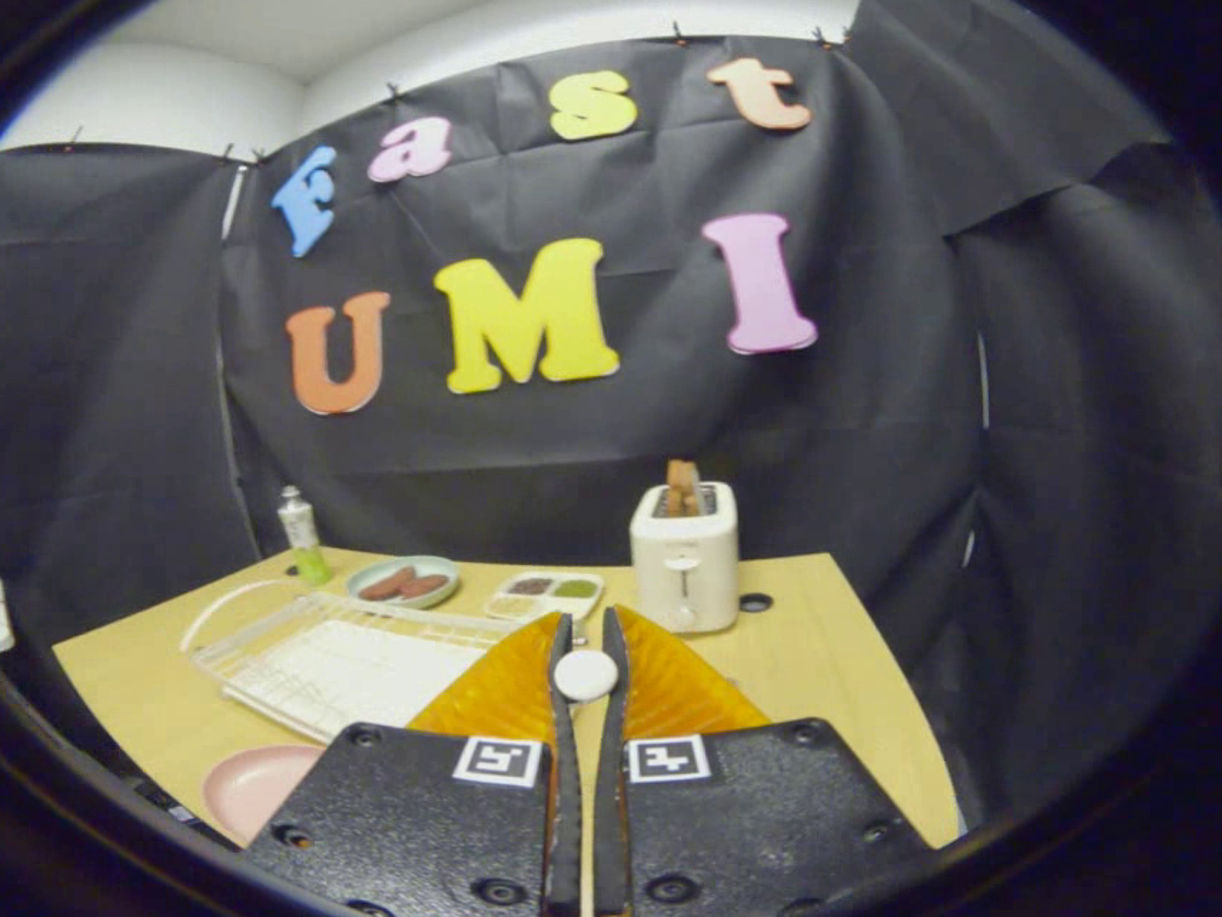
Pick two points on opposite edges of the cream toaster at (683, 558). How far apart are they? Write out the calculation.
Physical span: about 12.2 cm
Edges: (632, 560), (737, 556)
Apparent span = sqrt((737 - 632)^2 + (560 - 556)^2) = 105 px
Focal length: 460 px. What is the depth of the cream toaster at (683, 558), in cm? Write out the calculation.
Distance = focal length * physical span / apparent span = 460 * 12.2 / 105 = 53.4 cm
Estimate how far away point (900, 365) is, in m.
0.713
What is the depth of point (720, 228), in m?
0.751
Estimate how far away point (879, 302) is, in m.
0.706
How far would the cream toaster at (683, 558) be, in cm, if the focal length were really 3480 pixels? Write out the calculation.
Distance = focal length * physical span / apparent span = 3480 * 12.2 / 105 = 404.3 cm
